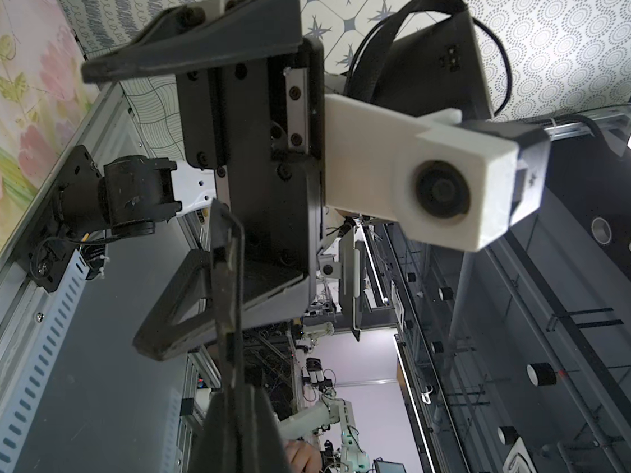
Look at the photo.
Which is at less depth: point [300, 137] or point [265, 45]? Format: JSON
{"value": "point [265, 45]"}
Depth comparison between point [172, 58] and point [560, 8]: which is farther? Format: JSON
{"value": "point [560, 8]"}
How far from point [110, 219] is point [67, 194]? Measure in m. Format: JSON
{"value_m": 0.069}
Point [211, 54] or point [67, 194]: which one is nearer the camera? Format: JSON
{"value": "point [211, 54]"}
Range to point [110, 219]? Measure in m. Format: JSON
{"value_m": 0.398}
